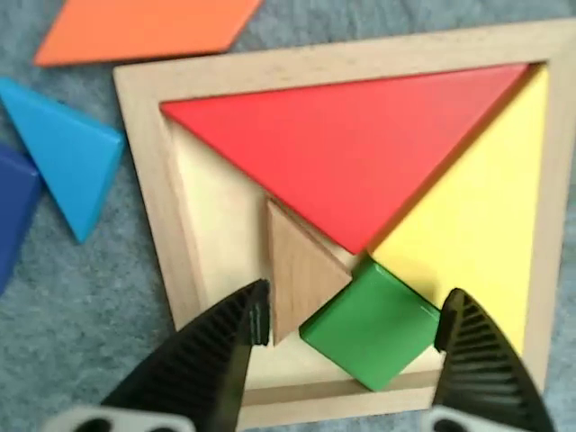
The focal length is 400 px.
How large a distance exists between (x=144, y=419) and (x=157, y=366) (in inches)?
0.62

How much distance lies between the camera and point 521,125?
0.11m

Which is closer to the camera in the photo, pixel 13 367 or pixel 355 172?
pixel 355 172

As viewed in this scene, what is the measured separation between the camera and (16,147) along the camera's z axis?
0.384 ft

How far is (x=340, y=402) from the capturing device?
0.14m

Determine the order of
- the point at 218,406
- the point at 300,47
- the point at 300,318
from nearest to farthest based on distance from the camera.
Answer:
1. the point at 218,406
2. the point at 300,47
3. the point at 300,318

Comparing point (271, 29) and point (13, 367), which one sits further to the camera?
point (13, 367)

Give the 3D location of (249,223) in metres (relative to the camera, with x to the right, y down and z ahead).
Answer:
(-0.015, 0.002, 0.124)

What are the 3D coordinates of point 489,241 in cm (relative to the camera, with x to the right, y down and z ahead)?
(5.7, 0.8, 12.1)

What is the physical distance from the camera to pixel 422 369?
0.479 feet

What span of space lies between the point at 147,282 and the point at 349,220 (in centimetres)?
6.9

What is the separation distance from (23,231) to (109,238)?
0.02 metres

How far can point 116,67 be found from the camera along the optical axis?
11.1cm

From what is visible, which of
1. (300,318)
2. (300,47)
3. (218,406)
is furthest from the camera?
(300,318)

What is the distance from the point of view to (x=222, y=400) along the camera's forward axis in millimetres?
82

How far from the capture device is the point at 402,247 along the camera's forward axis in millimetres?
121

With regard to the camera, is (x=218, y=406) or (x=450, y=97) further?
(x=450, y=97)

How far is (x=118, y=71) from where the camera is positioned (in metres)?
0.10

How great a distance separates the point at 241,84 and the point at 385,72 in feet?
0.12

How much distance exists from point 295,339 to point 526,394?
0.08m

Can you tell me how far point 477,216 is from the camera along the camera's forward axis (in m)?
0.12

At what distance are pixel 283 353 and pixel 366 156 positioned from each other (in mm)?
75

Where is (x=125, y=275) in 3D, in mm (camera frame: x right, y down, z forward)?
(-56, 19, 132)
